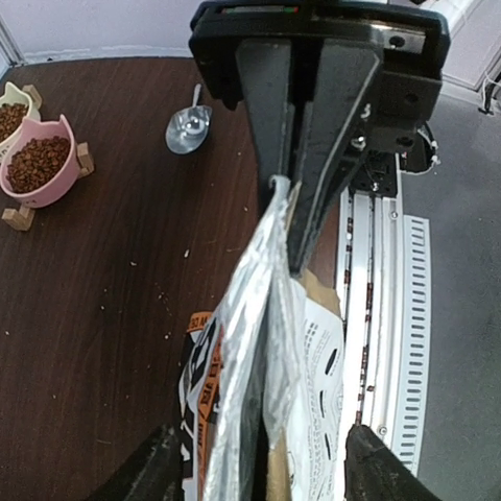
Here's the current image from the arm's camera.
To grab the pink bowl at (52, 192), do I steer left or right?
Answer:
The answer is left.
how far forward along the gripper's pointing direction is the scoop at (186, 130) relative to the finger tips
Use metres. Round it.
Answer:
The scoop at (186, 130): 0.41 m.
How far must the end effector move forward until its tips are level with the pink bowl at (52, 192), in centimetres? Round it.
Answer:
Close to 34 cm.
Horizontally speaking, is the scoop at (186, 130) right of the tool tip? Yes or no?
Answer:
no
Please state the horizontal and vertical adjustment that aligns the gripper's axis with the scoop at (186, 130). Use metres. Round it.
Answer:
It's 0.10 m to the left and 0.06 m up.
